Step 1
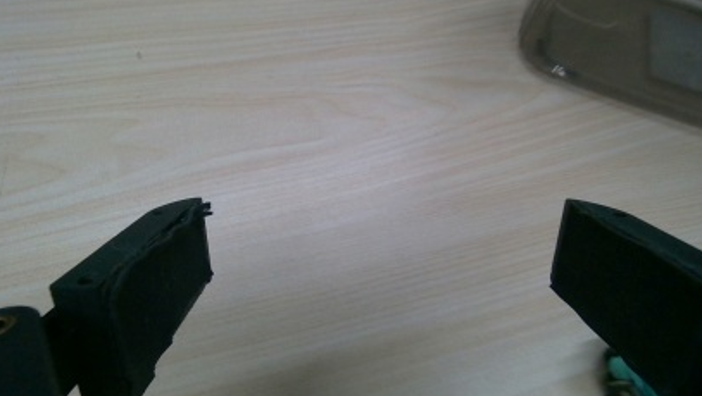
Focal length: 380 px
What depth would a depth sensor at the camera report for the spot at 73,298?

0.057 m.

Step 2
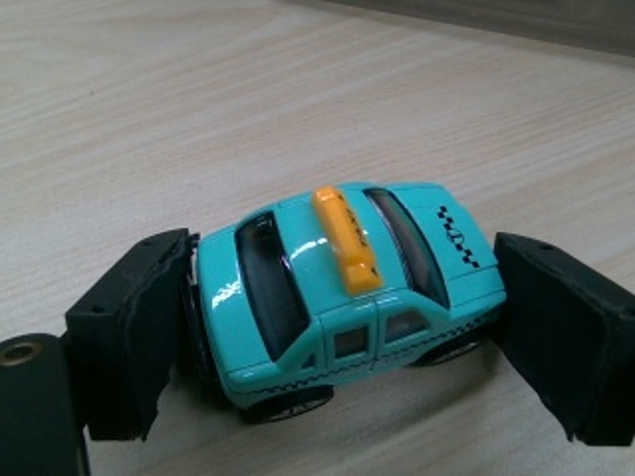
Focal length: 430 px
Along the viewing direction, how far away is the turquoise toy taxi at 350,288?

0.073 m.

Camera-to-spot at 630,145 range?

0.139 m.

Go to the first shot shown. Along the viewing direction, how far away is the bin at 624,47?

0.231 m.

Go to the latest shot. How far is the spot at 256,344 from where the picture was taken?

0.073 m.

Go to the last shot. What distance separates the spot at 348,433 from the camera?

0.094 m.

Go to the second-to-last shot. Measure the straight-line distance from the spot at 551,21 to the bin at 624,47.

0.047 m.

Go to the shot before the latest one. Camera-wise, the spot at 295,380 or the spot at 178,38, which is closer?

The spot at 295,380.

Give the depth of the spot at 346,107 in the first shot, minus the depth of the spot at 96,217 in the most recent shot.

0.073 m.

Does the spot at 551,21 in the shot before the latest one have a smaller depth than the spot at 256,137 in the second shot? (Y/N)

N.

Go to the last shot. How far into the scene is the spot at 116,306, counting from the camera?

0.063 m.

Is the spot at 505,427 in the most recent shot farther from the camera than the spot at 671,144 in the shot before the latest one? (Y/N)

N.

